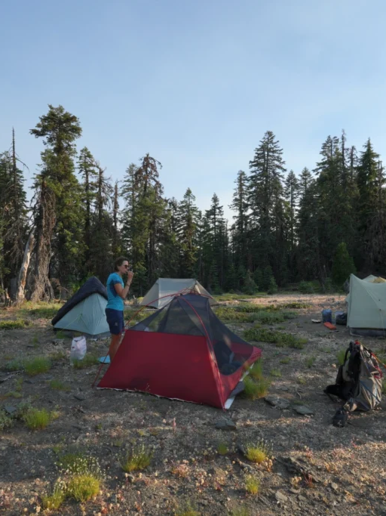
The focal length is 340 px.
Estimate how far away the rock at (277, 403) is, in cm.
568.0
